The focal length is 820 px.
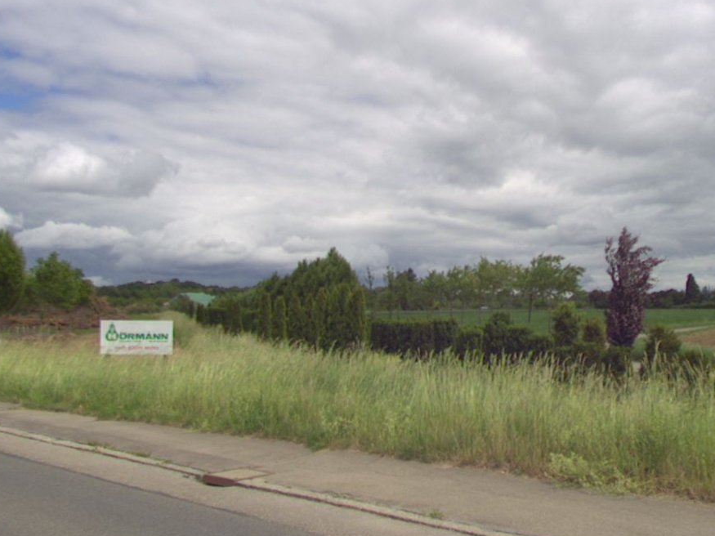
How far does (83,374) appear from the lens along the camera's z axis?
15.4 meters

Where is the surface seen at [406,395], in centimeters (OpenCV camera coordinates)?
(61, 150, 982)

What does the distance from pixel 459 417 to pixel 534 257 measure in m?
21.5

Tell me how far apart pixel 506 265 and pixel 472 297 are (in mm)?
4633

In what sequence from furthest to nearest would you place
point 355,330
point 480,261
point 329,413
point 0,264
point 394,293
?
point 394,293 > point 0,264 > point 480,261 > point 355,330 > point 329,413

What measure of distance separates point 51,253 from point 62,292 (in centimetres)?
351

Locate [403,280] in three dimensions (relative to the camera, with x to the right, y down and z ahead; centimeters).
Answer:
(261, 70, 4534)

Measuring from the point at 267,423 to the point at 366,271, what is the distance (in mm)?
40239

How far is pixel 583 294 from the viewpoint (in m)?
27.8

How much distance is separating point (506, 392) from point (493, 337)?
40.7 feet

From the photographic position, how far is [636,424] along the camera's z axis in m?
7.43

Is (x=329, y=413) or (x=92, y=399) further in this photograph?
(x=92, y=399)

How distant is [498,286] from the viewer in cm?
3251

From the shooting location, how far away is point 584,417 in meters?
7.71

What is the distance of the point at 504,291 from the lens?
32310 mm

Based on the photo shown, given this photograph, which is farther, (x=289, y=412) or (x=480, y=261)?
(x=480, y=261)

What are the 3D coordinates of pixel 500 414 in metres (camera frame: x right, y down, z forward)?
(1.54, 1.52, 8.55)

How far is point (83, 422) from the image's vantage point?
41.4 feet

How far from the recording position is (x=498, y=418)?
8474 millimetres

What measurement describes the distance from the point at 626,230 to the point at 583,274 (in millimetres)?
4198

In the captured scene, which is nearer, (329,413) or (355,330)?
(329,413)

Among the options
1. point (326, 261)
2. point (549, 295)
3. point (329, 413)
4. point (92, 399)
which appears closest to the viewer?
point (329, 413)

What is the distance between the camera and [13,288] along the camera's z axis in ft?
121
